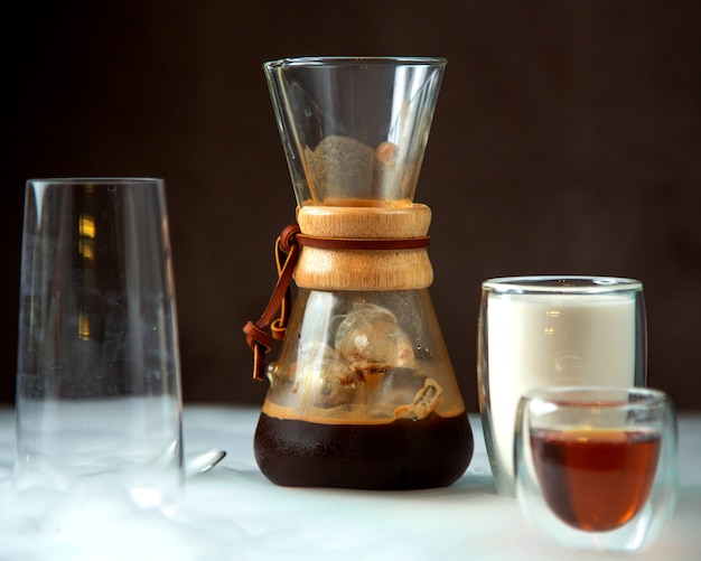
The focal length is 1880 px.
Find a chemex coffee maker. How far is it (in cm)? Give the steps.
Pixel: (355, 289)
Edge pixels: (348, 57), (362, 487)
Size in pixels = √((362 − 348)² + (487 − 57)²) = 430 px
Actual size ≈ 21.1 cm
Distance from the camera = focal length × actual size / size in pixels = 1880 × 21.1 / 430 = 92.3 cm
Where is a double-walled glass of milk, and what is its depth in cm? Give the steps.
Pixel: (553, 347)
Edge pixels: (482, 410), (636, 280)
Size in pixels = √((636 − 482)² + (410 − 280)²) = 202 px
Actual size ≈ 9.5 cm
Distance from the camera = focal length × actual size / size in pixels = 1880 × 9.5 / 202 = 88.4 cm
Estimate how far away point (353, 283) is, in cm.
91.5
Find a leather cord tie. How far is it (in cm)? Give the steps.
Pixel: (286, 277)
Edge pixels: (245, 333), (427, 236)
Size in pixels = √((427 − 245)² + (333 − 236)²) = 206 px
Actual size ≈ 10.4 cm
Distance from the camera = focal length × actual size / size in pixels = 1880 × 10.4 / 206 = 94.9 cm
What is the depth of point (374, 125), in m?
0.924
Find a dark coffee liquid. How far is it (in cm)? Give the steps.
Pixel: (364, 454)
Edge pixels: (256, 454), (471, 451)
Size in pixels = √((471 − 256)² + (454 − 451)²) = 215 px
Actual size ≈ 10.5 cm
Distance from the camera = focal length × actual size / size in pixels = 1880 × 10.5 / 215 = 91.8 cm
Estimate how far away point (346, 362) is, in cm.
91.0
